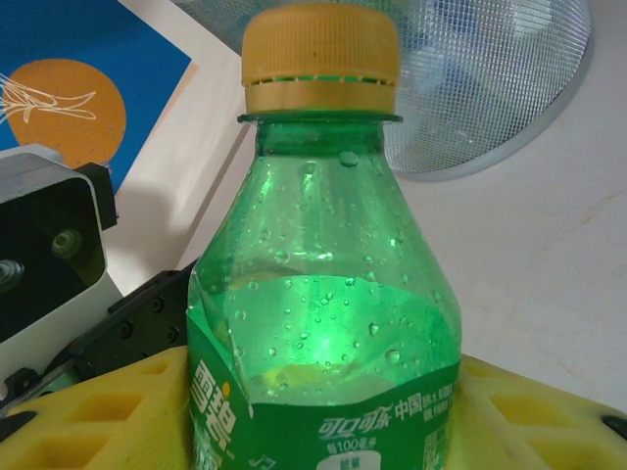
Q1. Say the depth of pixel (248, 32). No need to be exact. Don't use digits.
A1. seven centimetres

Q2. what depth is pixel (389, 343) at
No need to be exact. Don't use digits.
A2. six centimetres

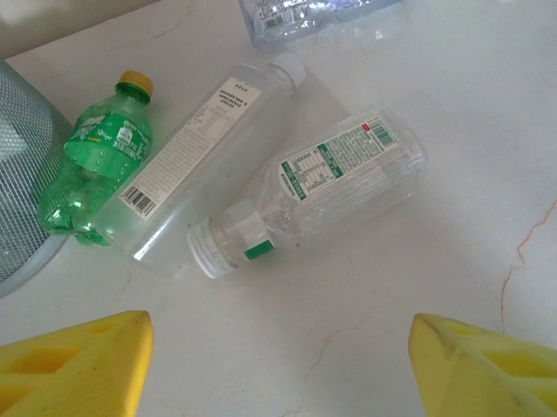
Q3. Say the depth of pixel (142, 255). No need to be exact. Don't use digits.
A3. twenty-three centimetres

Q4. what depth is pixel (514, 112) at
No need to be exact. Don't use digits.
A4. twenty-six centimetres

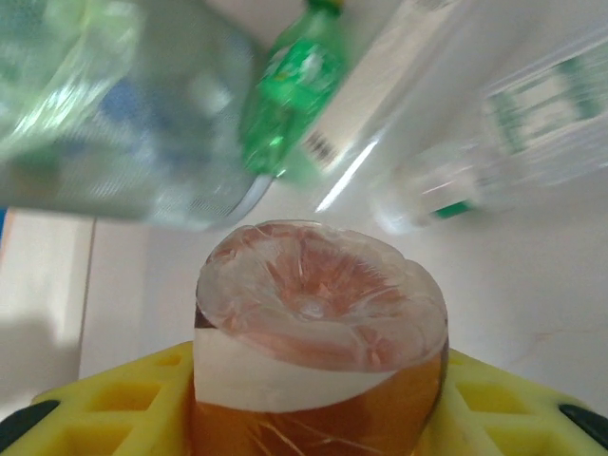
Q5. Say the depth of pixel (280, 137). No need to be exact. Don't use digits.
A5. twenty-seven centimetres

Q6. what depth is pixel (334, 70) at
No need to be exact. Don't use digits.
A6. twenty-eight centimetres

